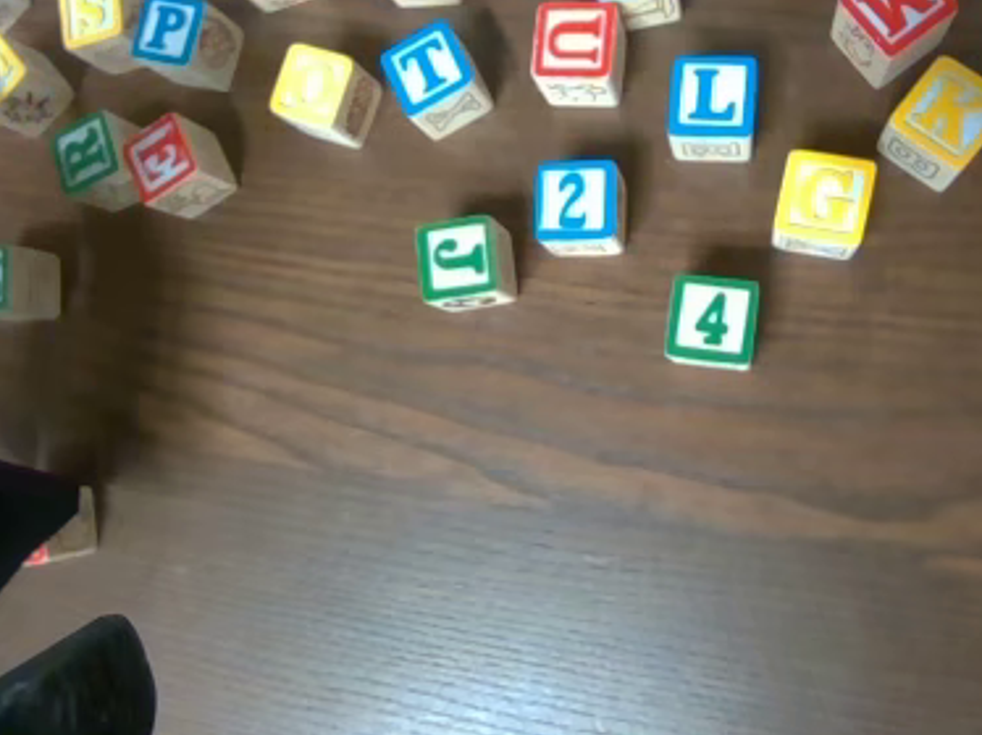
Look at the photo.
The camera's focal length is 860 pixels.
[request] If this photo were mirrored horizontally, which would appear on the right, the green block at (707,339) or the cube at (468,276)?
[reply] The cube
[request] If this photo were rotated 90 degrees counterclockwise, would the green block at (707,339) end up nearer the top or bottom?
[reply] Top
